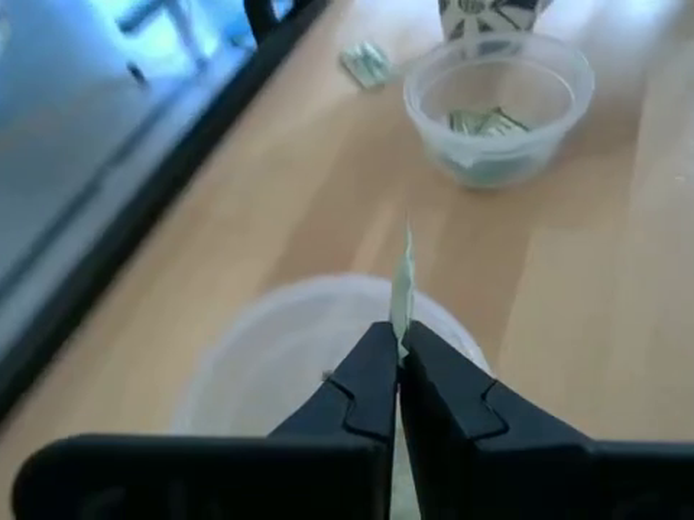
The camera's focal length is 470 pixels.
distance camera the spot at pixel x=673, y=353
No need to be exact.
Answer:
22 cm
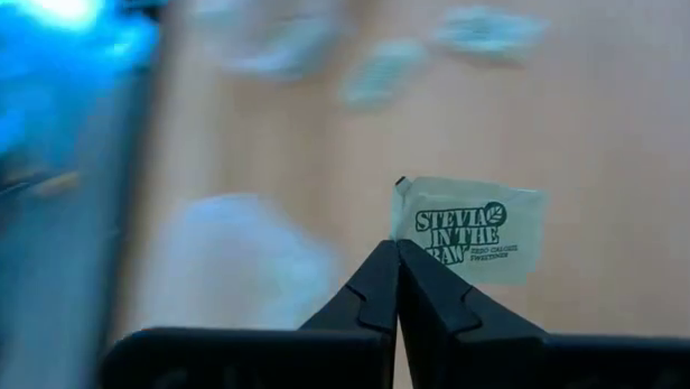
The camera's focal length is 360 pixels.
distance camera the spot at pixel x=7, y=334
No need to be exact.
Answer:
211 cm
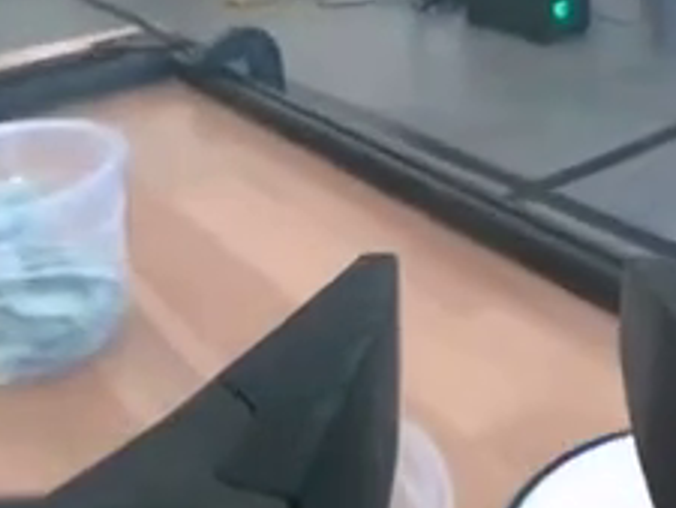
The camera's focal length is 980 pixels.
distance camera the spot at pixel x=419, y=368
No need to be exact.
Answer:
41 cm
